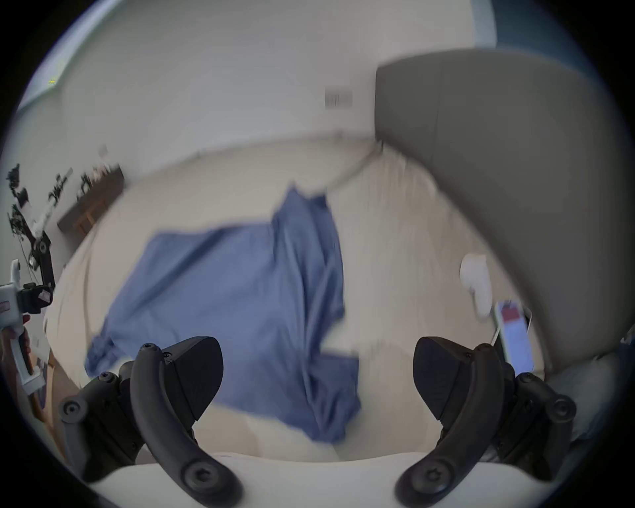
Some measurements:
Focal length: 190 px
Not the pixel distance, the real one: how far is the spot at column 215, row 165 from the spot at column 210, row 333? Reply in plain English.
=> The distance of the spot at column 215, row 165 from the spot at column 210, row 333 is about 0.98 metres.
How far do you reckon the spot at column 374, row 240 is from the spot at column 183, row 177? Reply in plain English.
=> Going straight from the spot at column 374, row 240 to the spot at column 183, row 177 covers 1.09 metres.
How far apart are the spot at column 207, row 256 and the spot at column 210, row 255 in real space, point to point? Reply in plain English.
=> Going straight from the spot at column 207, row 256 to the spot at column 210, row 255 covers 0.01 metres.
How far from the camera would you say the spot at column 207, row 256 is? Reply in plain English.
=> The distance from the camera to the spot at column 207, row 256 is 0.39 metres.
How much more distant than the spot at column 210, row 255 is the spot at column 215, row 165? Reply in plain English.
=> Seen from the camera, the spot at column 215, row 165 lies further off than the spot at column 210, row 255 by about 0.50 metres.
